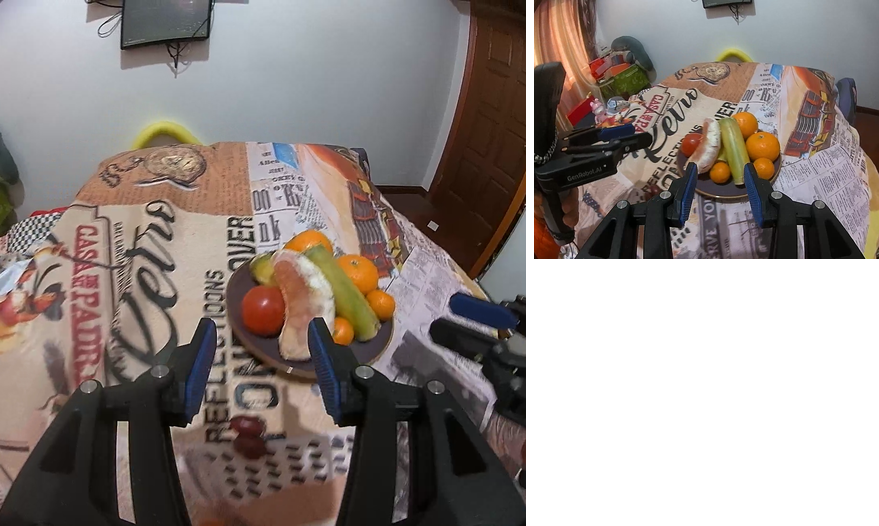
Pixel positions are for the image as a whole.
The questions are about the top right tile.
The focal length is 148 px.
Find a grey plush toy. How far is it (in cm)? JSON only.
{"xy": [632, 49], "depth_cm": 115.0}
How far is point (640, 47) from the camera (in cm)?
118.5
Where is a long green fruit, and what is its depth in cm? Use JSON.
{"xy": [733, 150], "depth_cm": 22.5}
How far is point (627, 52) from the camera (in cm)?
114.2
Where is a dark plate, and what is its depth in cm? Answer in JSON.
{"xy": [724, 189], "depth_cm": 21.6}
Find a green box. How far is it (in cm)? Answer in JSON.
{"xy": [625, 80], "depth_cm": 119.5}
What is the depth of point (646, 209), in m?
0.07
